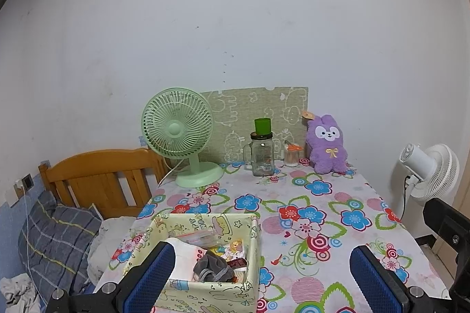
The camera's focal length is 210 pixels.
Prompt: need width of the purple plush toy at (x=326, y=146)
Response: ~133 mm.

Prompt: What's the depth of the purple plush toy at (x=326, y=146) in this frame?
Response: ~686 mm.

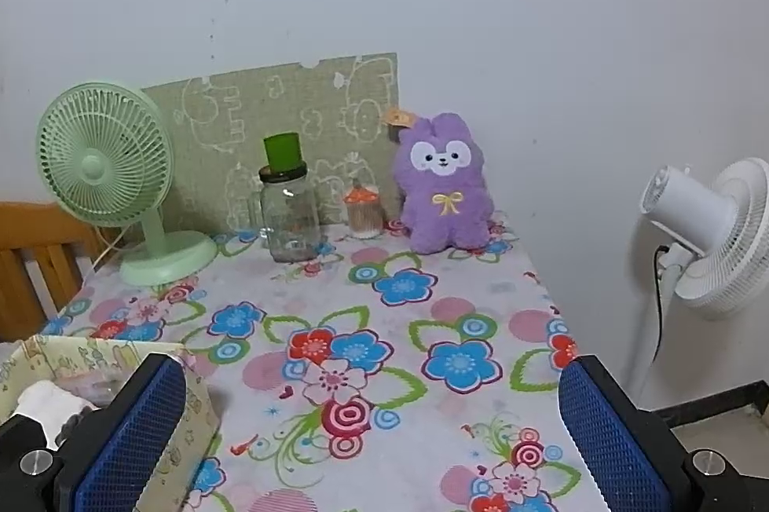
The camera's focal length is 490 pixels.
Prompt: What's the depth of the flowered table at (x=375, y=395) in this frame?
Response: ~444 mm.

